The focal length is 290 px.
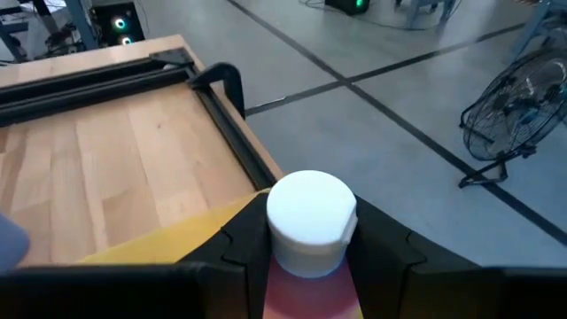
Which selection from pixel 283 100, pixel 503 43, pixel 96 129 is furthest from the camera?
pixel 503 43

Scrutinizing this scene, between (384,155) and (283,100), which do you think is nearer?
(384,155)

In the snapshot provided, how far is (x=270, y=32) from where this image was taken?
2686 mm

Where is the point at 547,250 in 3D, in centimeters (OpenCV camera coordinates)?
(108.8, 38.1, 116.9)

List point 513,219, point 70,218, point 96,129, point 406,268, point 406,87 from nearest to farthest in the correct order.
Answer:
point 406,268 → point 70,218 → point 96,129 → point 513,219 → point 406,87

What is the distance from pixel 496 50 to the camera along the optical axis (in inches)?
97.29

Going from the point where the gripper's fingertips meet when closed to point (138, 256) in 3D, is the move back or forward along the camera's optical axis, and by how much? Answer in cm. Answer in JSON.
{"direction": "forward", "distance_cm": 8.9}

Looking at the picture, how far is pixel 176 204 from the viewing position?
0.29 meters

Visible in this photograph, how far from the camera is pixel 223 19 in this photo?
2881 millimetres

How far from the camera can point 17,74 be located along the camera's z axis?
0.47m

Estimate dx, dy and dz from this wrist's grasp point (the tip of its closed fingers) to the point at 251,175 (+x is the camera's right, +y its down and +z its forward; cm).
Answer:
(-4.4, 0.1, 19.9)

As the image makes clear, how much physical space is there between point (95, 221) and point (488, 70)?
9.038 feet

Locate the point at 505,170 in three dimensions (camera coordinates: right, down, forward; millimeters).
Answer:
(1122, 68, 1433)

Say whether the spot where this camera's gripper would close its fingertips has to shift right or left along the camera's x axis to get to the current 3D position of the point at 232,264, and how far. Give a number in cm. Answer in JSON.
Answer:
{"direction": "left", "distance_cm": 2.1}

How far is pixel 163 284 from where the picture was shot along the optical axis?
33 mm

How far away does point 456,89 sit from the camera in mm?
2037

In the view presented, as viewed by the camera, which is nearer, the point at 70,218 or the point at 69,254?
the point at 69,254

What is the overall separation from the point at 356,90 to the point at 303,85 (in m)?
0.37

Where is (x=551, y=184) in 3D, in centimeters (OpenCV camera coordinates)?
(133.1, 13.7, 141.1)

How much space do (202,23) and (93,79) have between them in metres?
2.70

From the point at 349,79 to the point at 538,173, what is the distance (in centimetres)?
122.8

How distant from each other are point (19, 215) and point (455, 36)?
3273 millimetres

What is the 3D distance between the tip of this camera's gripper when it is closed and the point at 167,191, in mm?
238

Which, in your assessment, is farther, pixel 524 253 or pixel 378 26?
pixel 378 26

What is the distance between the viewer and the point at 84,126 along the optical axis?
0.38 meters

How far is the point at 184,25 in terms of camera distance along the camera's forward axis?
9.097 feet

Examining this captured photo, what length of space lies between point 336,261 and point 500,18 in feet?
13.07
